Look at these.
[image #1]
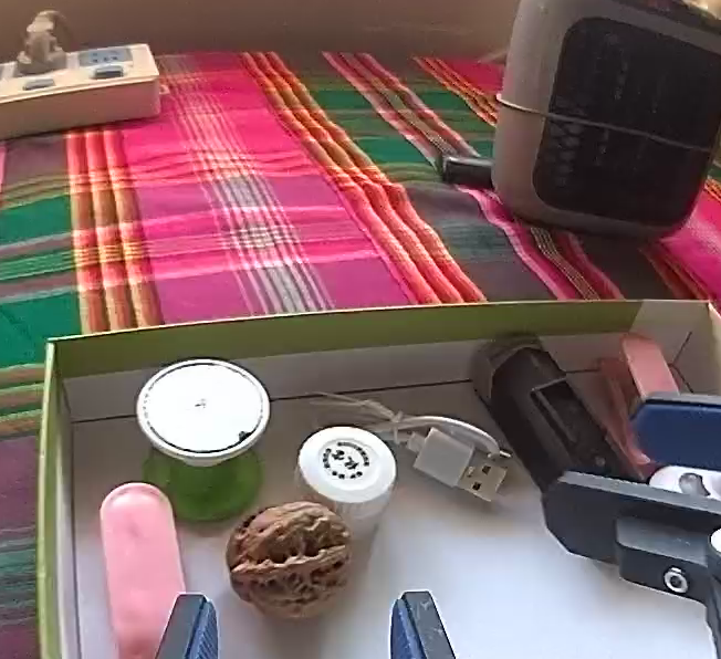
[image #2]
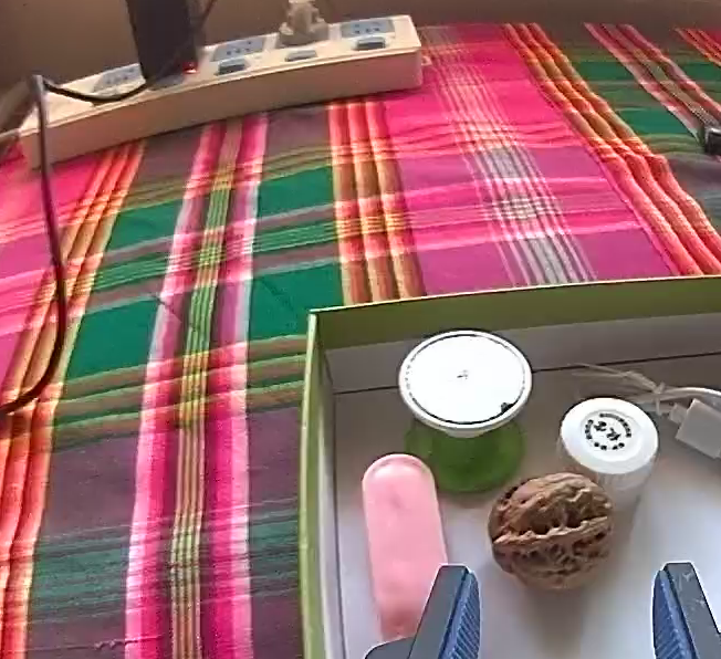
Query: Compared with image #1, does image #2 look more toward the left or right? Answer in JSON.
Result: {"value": "left"}
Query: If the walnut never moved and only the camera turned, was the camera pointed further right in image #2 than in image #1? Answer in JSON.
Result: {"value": "no"}
